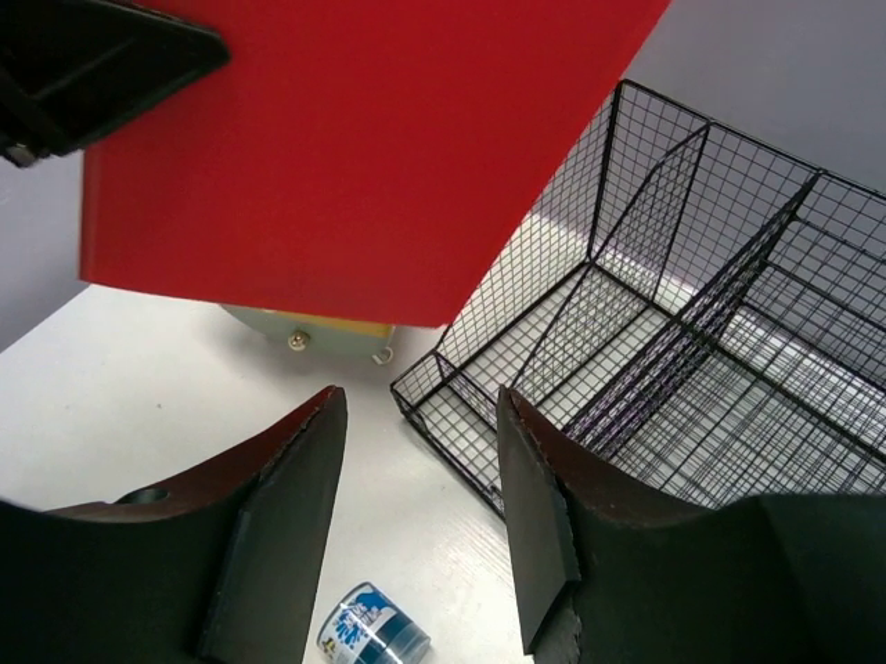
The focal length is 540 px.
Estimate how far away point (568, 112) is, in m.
0.302
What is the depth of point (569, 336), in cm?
62.8
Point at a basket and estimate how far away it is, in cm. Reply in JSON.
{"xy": [690, 220], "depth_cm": 56.6}
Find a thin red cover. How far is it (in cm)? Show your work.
Pixel: (349, 173)
Edges: (86, 162), (559, 162)
Span in the image = 559 - 86 = 473 px
True span ≈ 24.9 cm
Distance from the camera = focal length * true span / span in the image = 540 * 24.9 / 473 = 28.4 cm
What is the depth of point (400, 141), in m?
0.289
